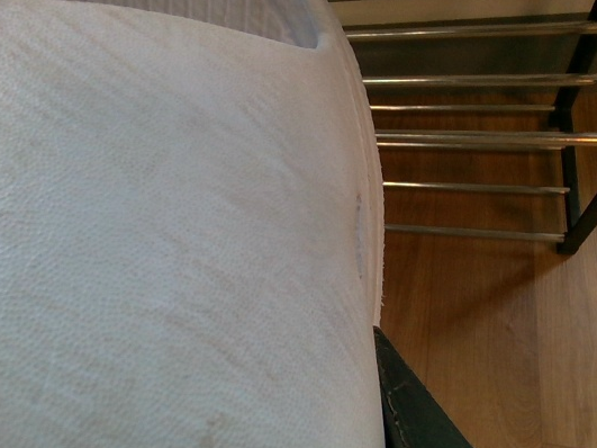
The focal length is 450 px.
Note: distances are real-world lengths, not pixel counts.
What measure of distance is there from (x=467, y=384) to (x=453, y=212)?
0.219 m

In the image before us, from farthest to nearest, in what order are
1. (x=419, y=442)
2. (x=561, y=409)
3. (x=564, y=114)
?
(x=564, y=114) > (x=561, y=409) > (x=419, y=442)

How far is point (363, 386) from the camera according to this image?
2.82 inches

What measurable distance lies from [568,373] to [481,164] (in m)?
0.281

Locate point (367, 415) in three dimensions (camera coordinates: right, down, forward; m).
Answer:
(0.011, 0.031, 0.070)

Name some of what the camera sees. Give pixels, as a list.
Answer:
- rack (476, 79)

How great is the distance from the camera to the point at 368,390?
2.90 inches

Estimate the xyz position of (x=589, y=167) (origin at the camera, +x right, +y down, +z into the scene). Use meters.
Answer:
(0.371, -0.073, 0.553)

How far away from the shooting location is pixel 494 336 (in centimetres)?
49.7

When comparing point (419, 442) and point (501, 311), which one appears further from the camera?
point (501, 311)

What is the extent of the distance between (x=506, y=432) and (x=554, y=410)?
0.187 feet

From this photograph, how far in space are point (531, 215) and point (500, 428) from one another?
10.29 inches

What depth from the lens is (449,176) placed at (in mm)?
603

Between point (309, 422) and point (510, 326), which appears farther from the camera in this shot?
point (510, 326)

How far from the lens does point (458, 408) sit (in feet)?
1.547

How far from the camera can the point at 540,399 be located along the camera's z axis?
458 millimetres

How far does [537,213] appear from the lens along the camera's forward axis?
554mm

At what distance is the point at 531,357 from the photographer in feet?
1.568
